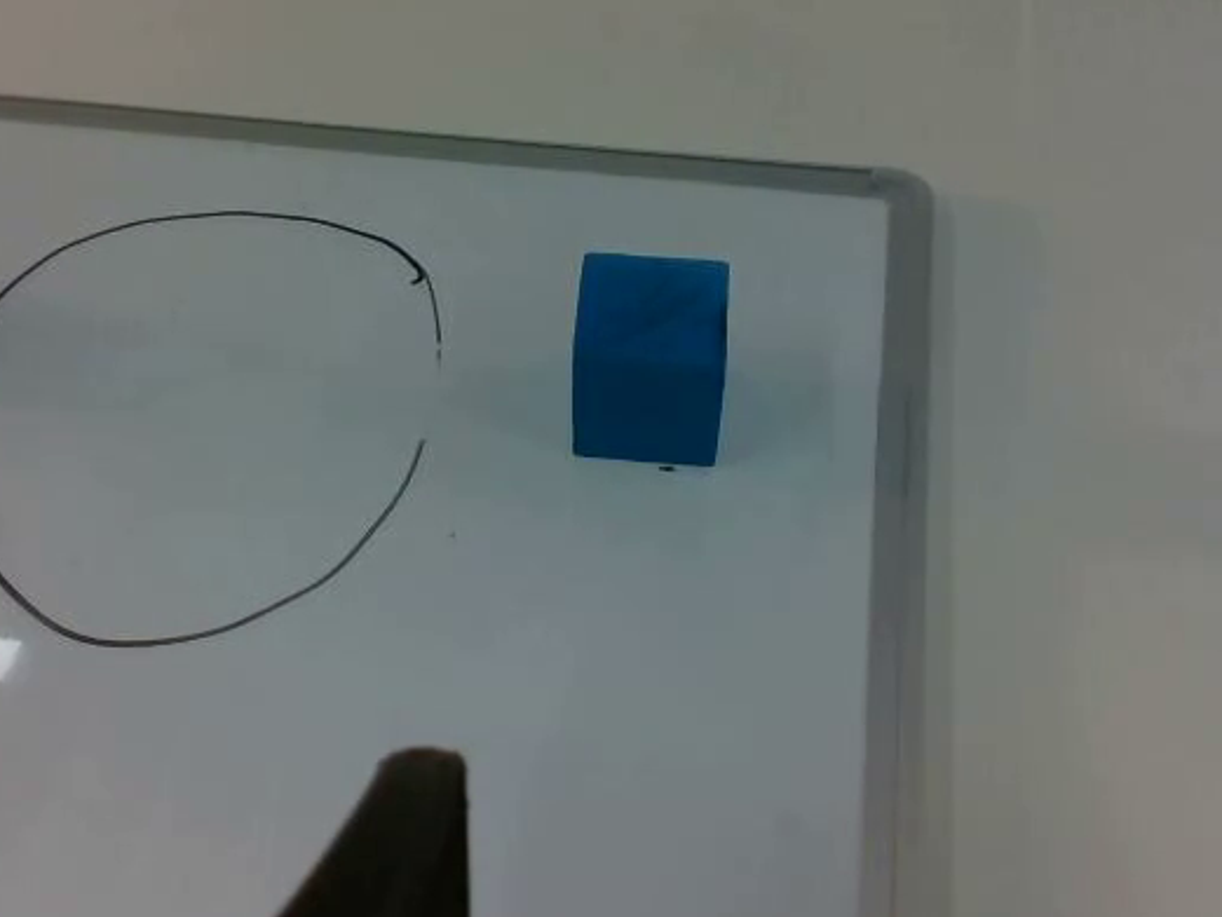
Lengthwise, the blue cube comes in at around 67mm.
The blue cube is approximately 46mm in width.
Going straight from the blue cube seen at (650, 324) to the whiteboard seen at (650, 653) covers 104mm.
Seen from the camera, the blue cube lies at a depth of 453mm.
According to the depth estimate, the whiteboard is 433mm from the camera.
